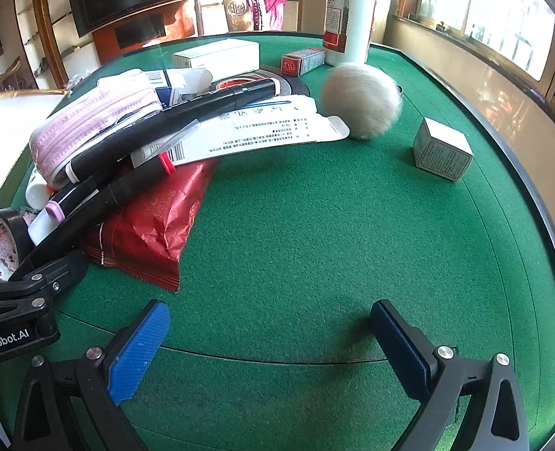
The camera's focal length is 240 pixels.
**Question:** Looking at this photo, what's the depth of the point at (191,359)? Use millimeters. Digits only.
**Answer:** 95

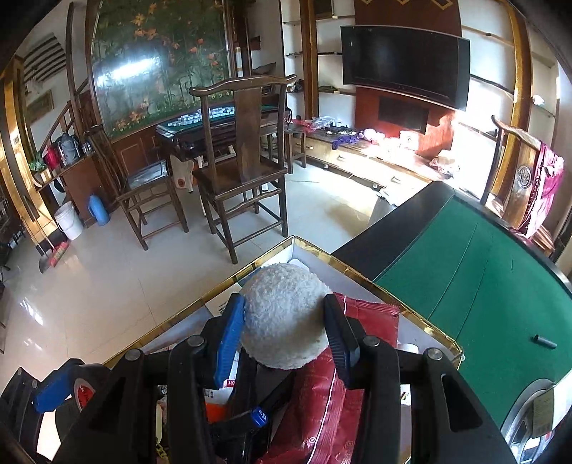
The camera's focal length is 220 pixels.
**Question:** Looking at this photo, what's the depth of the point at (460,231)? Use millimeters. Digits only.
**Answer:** 319

